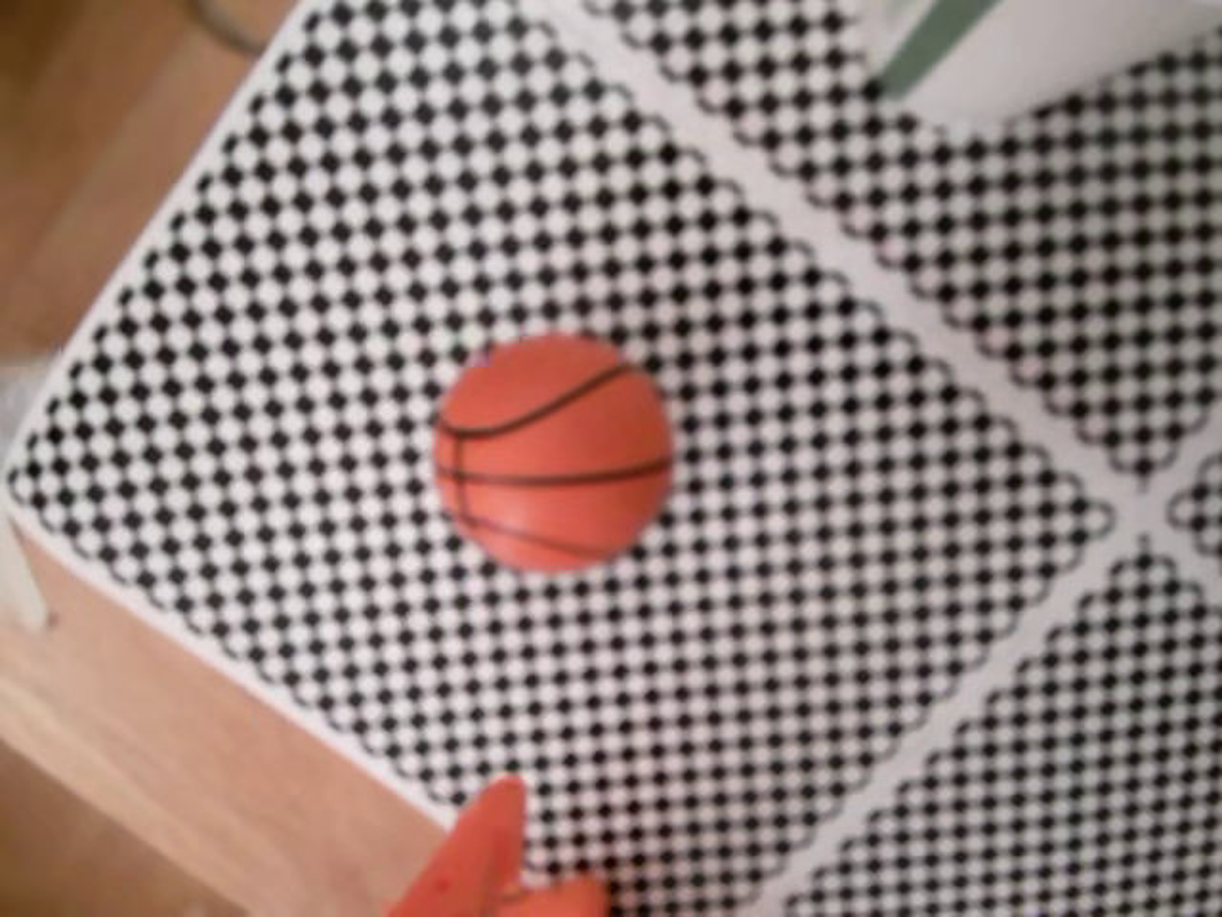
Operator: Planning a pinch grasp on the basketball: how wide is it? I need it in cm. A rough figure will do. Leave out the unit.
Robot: 6
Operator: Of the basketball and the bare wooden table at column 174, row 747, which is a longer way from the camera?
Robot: bare wooden table
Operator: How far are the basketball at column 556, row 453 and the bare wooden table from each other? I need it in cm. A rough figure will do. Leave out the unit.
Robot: 18
